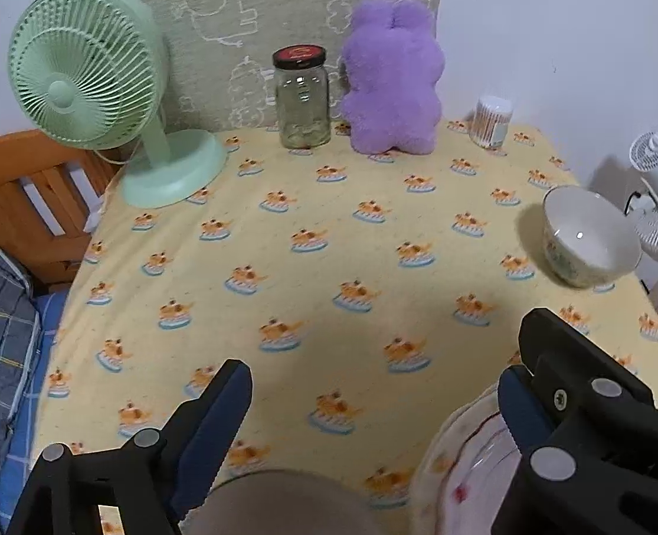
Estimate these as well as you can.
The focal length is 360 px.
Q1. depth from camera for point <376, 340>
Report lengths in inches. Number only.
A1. 12.7

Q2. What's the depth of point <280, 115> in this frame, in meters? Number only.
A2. 0.474

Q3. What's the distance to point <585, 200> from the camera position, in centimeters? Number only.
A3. 33.7

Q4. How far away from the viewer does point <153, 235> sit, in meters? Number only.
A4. 0.421

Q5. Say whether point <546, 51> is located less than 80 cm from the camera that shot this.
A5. yes

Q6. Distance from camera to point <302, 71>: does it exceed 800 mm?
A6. no

